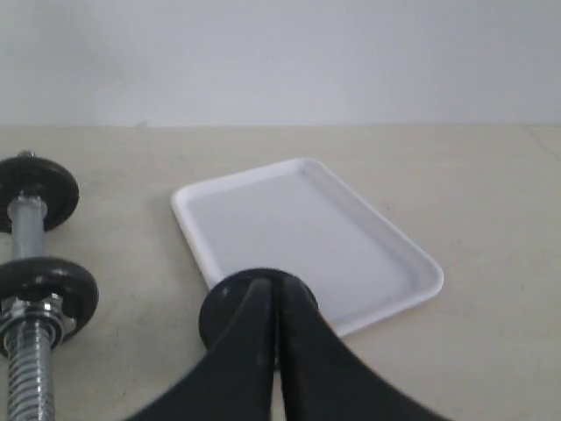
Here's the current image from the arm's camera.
- If the bar were slid straight up to the top edge of the photo, would it still be in the left half?
- yes
- A card covers exactly one half of the image, right or left. Which half must it be if the bar is showing?
- right
